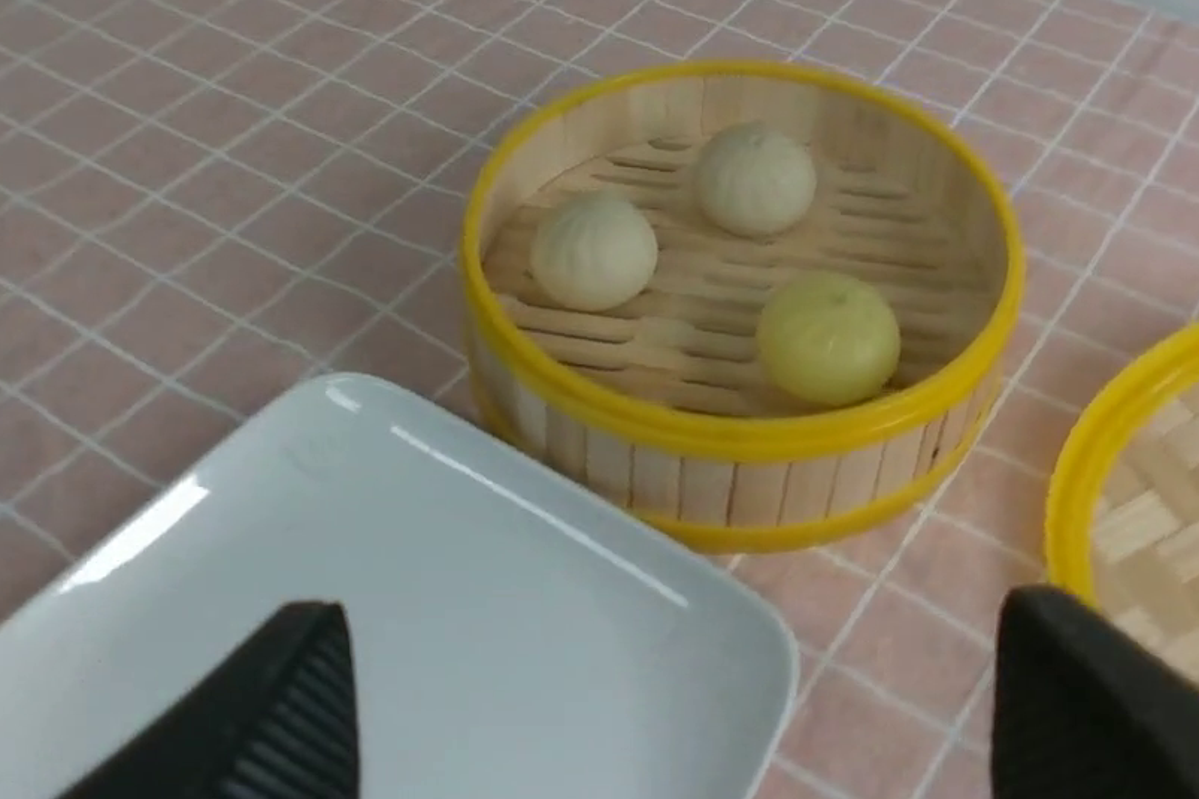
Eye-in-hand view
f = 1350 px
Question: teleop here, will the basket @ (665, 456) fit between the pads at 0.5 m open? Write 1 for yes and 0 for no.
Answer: 1

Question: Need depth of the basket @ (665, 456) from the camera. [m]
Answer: 0.47 m.

